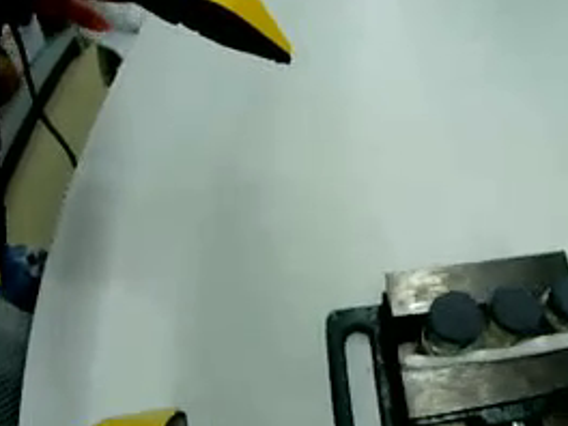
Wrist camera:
(1) So is point (216, 134) further from the camera than 0.13 metres, would you say?
Solution: Yes.
(2) depth check: point (386, 211) vs point (358, 323), which is farther
Solution: point (386, 211)
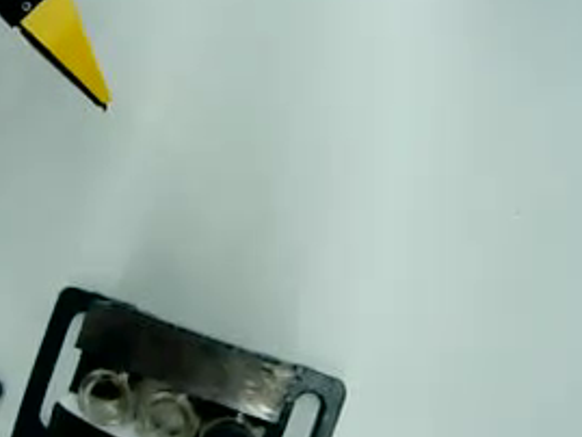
(3) So is point (373, 323) further from the camera than 0.4 metres, would you say?
Solution: No.
(4) depth check: point (206, 394) vs point (554, 396), which is farther
Solution: point (554, 396)
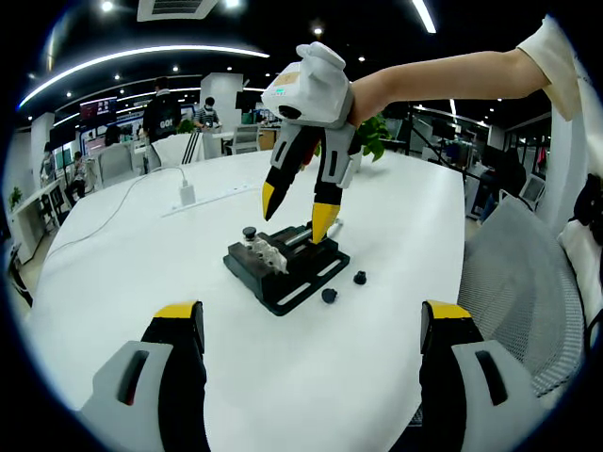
(5) So is point (380, 350) further from the camera than 0.07 metres, would you say?
Solution: Yes.
(6) depth check: point (426, 242) vs point (347, 331), which is farther
Solution: point (426, 242)
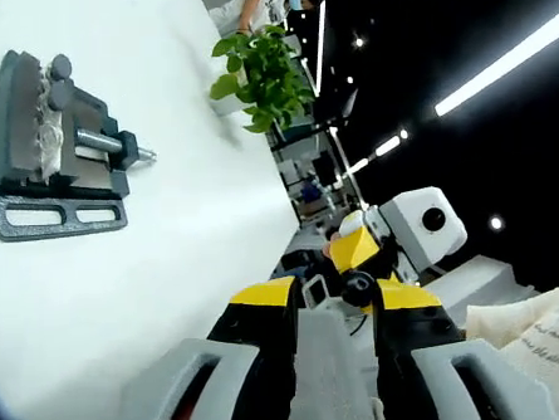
(7) So is point (303, 16) further from the camera than 2 metres, would you say?
Solution: Yes.
(8) depth check: point (119, 184) vs point (191, 137), which is farther
Solution: point (191, 137)
